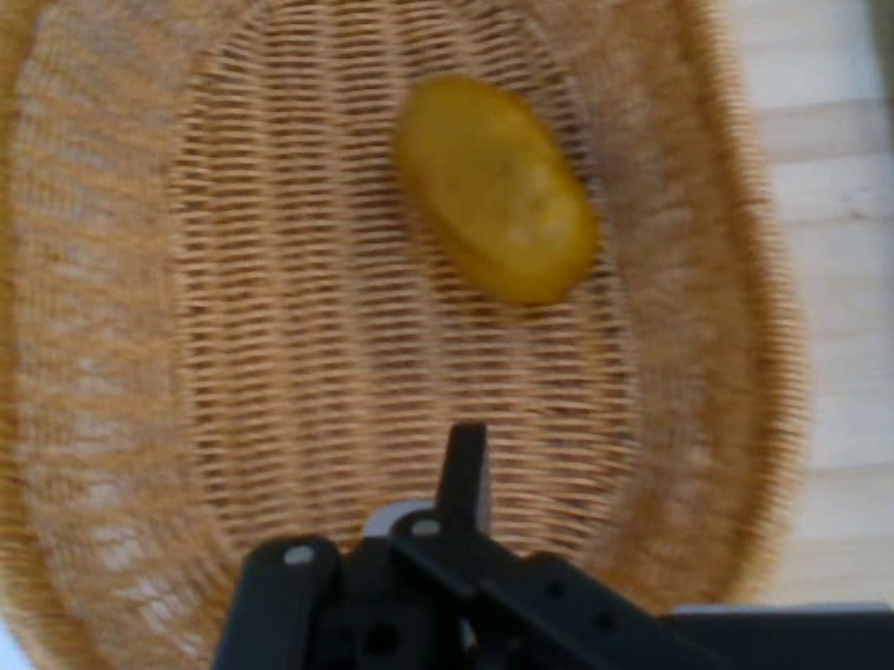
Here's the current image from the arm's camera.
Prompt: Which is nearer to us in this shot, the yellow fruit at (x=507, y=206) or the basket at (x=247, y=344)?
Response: the yellow fruit

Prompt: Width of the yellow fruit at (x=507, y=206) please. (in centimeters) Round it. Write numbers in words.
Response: five centimetres

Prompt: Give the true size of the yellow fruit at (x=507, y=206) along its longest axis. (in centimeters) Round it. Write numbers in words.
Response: nine centimetres

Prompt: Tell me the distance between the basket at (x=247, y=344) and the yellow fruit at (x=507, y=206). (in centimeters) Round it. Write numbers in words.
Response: twelve centimetres

